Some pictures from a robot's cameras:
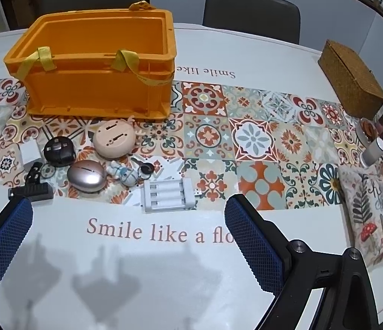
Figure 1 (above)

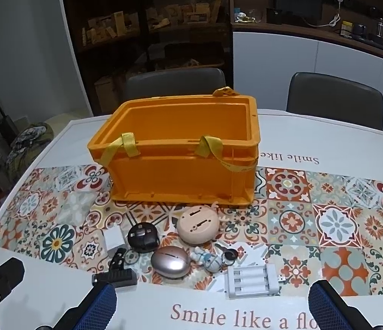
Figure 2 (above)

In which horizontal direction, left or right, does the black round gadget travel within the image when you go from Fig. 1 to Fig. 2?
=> right
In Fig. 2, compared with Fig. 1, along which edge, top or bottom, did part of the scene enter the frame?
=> top
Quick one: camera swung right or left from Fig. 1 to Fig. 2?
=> left
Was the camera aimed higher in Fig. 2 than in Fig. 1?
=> yes
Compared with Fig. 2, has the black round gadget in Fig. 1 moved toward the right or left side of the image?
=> left
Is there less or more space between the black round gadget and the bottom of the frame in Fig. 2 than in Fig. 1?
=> less
